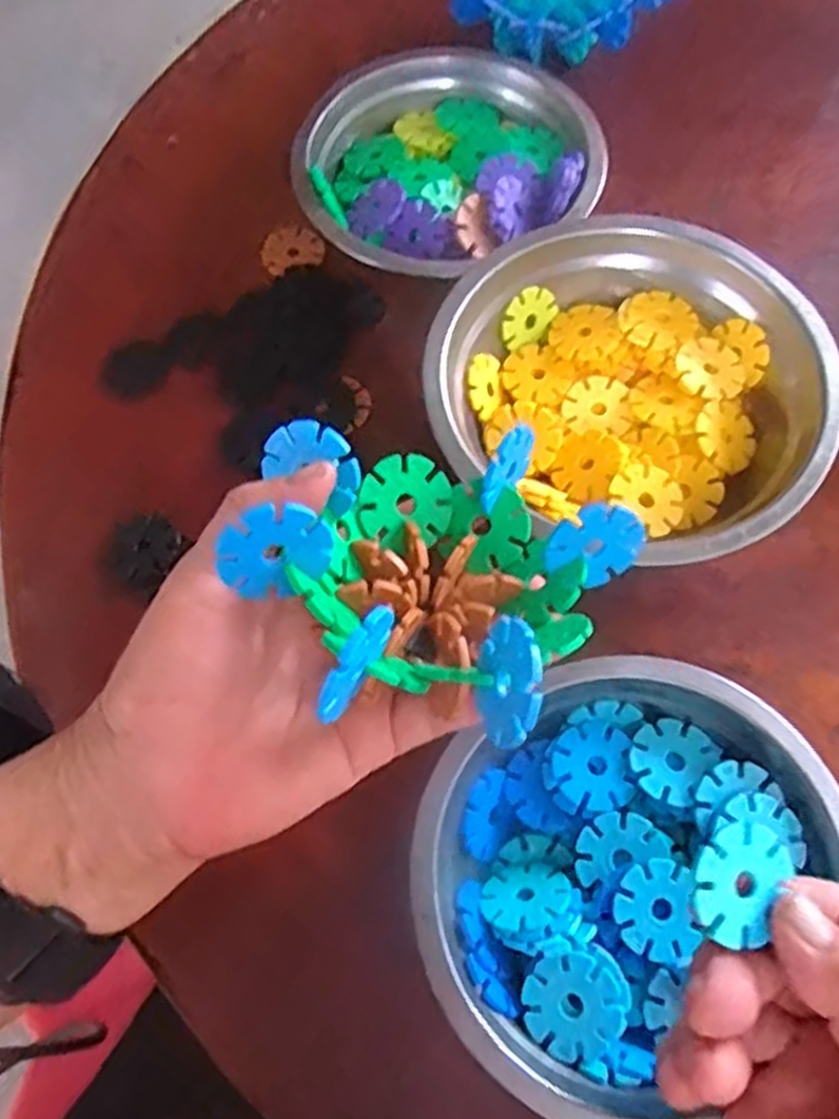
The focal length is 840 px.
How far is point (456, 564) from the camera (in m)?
0.23
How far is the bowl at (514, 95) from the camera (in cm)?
41.8
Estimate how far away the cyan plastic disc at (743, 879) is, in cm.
22.4
